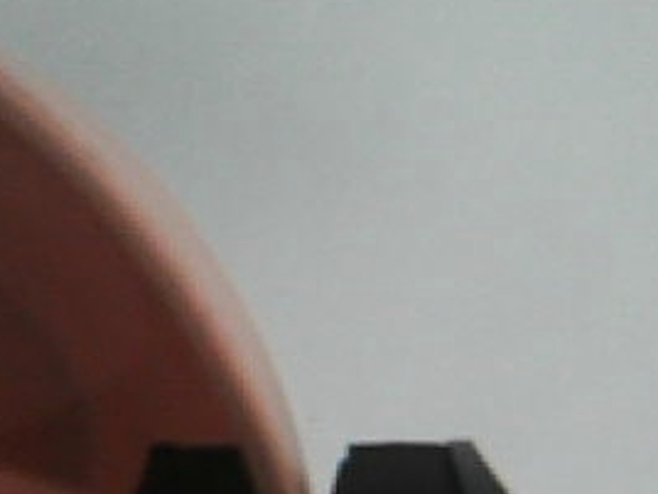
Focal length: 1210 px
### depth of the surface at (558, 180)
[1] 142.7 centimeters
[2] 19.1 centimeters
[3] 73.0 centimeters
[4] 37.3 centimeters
4

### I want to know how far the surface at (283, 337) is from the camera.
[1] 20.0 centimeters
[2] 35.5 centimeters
2

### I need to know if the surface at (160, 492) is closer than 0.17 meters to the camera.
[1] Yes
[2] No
1

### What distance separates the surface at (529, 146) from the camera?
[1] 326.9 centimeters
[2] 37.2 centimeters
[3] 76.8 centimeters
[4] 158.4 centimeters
2

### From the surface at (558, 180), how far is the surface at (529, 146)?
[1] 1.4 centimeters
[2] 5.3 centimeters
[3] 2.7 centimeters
1

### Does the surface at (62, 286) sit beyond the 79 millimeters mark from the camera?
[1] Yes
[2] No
1

